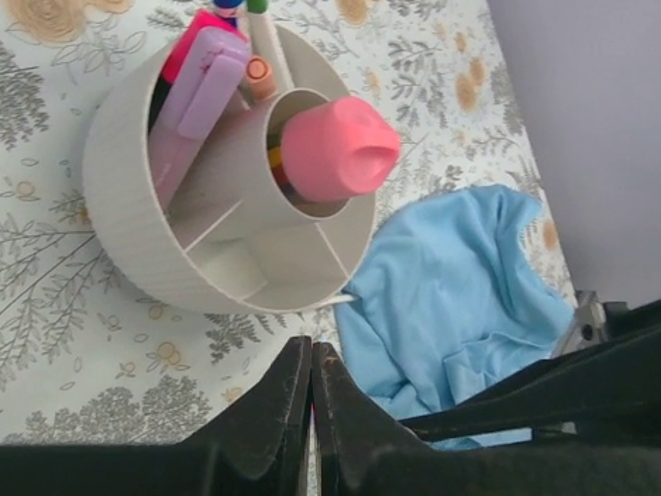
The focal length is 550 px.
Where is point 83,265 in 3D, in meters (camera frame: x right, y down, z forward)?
(-0.135, 0.010, 0.297)

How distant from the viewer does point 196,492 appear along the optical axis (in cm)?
3.2

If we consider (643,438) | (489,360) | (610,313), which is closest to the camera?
(643,438)

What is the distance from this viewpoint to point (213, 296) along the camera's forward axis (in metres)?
0.254

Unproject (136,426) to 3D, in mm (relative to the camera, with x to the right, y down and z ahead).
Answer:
(-112, 102, 307)

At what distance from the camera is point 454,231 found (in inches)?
21.53

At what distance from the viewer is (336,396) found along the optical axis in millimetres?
99

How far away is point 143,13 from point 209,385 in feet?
0.762

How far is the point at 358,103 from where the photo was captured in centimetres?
23.6

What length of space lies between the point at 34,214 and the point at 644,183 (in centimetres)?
67.9

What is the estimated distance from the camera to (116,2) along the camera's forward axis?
1.077ft

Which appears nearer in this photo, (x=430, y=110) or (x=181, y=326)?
(x=181, y=326)

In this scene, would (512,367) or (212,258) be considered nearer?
(212,258)

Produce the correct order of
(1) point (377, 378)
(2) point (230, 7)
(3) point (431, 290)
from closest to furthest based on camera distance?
(2) point (230, 7), (1) point (377, 378), (3) point (431, 290)

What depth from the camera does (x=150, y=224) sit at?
237 millimetres

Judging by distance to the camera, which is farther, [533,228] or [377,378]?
[533,228]

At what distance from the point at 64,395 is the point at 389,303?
0.845ft

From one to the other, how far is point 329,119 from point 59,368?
19.0 cm

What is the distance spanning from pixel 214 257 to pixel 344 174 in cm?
13.2

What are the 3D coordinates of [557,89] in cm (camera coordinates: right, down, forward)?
(27.8, -19.3, 69.5)

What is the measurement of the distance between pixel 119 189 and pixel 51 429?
13.3 cm

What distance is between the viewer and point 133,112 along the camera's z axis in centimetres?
23.6

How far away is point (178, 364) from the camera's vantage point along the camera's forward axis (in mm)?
331
